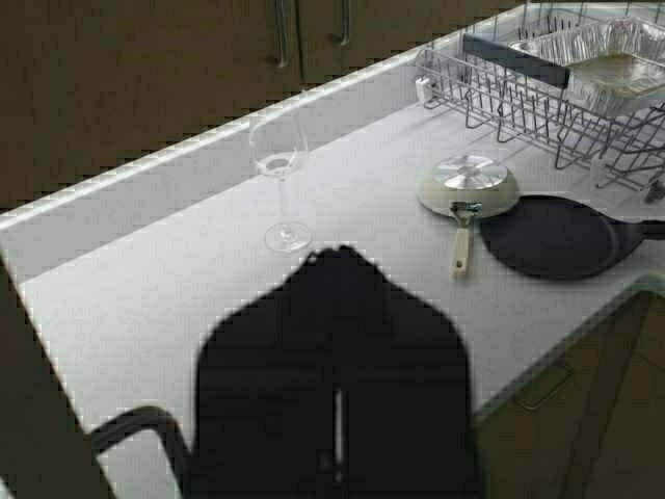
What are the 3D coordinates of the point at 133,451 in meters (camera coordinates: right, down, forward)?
(-0.235, 0.229, 0.694)

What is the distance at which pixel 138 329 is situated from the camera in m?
0.823

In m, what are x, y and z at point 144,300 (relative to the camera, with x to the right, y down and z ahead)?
(-0.276, 0.089, 0.859)

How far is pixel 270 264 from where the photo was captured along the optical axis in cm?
90.8

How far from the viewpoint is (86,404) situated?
0.740 m

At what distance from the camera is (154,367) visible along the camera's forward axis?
30.61 inches

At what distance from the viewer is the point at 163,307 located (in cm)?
84.9

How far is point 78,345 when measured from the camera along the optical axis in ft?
2.641

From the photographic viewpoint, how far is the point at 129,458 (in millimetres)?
687

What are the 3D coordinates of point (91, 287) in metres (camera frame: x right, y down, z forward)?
(-0.351, 0.073, 0.876)

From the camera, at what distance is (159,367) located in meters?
0.777

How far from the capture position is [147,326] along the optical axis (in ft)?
2.707
